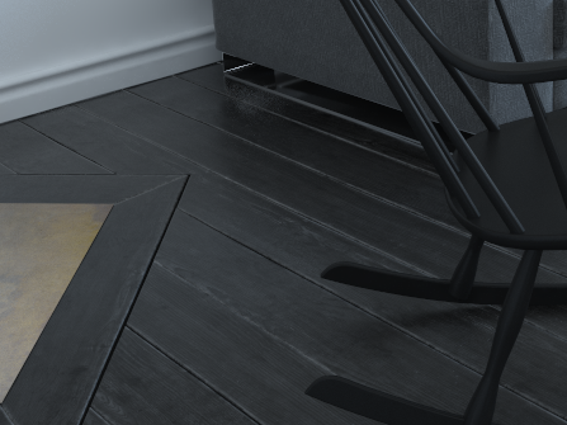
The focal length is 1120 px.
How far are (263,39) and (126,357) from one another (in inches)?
53.0

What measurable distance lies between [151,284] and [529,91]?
97cm

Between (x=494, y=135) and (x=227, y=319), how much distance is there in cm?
57

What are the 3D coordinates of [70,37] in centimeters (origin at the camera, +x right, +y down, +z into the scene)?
(-60, -49, 309)

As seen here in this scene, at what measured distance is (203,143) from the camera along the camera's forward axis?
9.21 ft

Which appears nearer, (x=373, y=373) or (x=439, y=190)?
(x=373, y=373)

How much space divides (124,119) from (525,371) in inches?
57.8

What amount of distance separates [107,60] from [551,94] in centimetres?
125

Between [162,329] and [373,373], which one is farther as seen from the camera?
[162,329]

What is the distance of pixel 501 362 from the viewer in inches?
64.0

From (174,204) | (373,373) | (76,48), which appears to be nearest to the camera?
(373,373)

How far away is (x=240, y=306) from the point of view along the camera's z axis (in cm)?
208

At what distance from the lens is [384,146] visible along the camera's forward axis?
274 cm

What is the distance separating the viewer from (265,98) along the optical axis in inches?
122

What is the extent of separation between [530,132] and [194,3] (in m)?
1.69

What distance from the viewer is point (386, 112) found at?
294 centimetres

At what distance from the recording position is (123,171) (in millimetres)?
2668

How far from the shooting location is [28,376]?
6.23ft

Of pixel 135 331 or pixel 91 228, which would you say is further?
pixel 91 228

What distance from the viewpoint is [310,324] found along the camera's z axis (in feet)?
6.62

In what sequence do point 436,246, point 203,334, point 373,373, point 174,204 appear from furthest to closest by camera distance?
point 174,204 > point 436,246 > point 203,334 > point 373,373

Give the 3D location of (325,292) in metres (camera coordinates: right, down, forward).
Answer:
(0.07, 0.14, 2.12)

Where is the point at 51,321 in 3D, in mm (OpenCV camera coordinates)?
(-419, 196, 2053)
